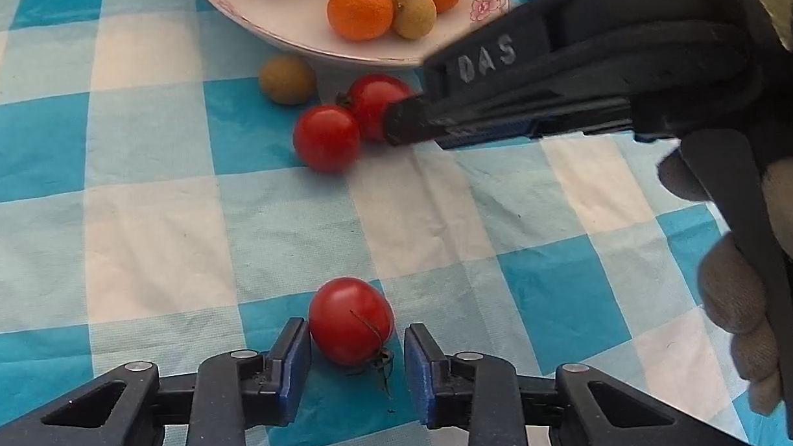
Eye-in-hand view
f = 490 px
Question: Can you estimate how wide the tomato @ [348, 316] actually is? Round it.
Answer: About 3 cm.

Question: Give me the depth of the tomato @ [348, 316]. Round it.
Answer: About 16 cm.

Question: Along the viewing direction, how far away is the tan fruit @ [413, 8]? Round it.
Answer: About 24 cm.

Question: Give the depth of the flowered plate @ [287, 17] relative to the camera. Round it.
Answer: About 24 cm.

